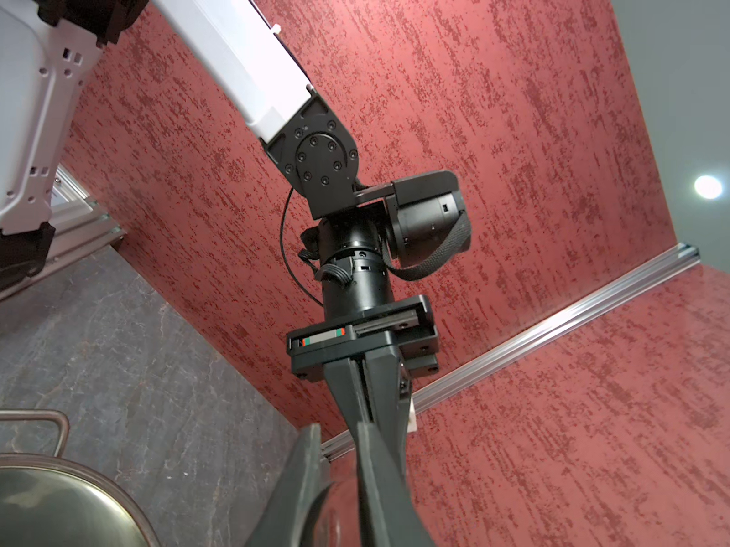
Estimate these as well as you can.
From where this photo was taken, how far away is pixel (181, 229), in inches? Somewhere near 23.4 in.
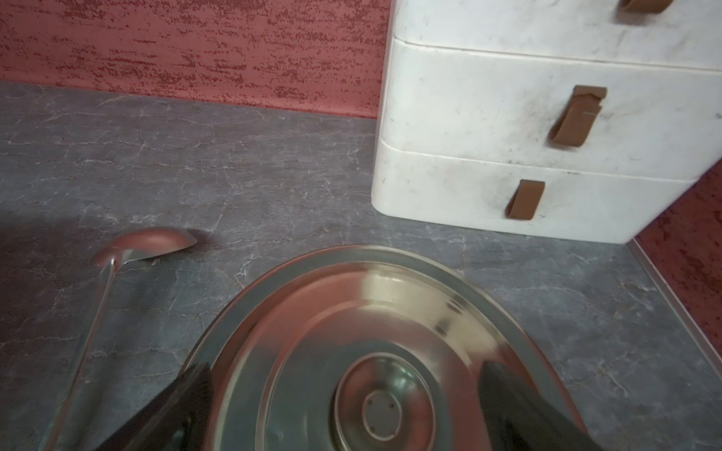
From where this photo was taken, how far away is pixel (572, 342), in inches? Somewhere near 9.2 in.
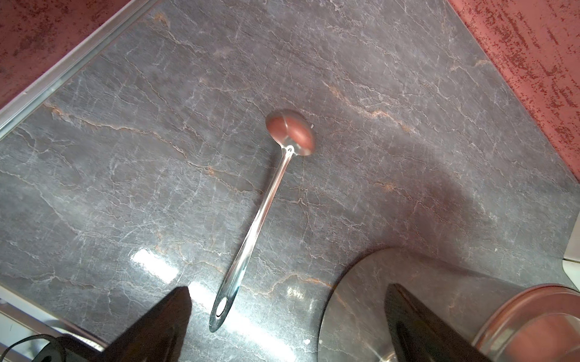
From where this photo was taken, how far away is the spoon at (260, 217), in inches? Somewhere near 9.8 in.
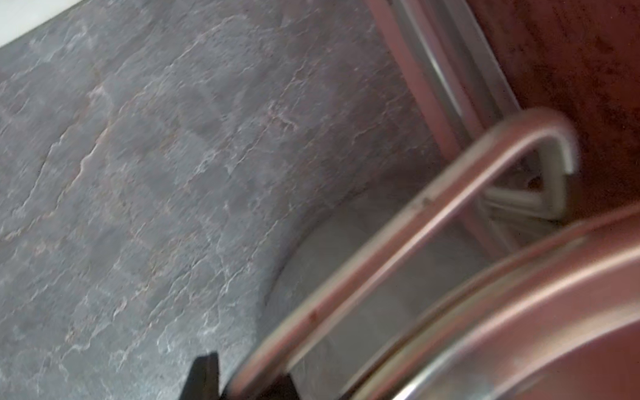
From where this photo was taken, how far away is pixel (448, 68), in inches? Somewhere near 11.0 in.
